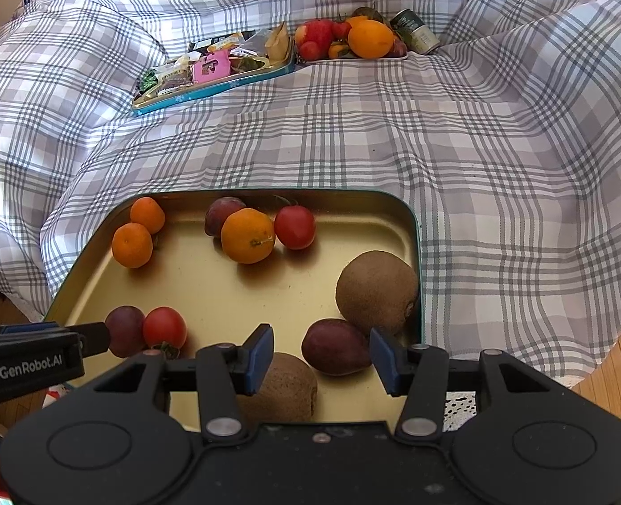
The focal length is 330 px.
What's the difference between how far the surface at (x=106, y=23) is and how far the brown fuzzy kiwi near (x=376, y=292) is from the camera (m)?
Something like 0.276 m.

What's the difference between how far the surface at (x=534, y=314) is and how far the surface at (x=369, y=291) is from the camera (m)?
Something like 0.043 m.

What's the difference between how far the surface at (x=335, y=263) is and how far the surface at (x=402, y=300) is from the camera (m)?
Something like 0.064 m.

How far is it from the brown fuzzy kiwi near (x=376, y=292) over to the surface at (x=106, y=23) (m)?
Roughly 0.744 m.

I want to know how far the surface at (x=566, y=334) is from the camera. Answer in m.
Maybe 0.225 m.

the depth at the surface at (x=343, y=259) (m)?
Depth: 0.266 m.

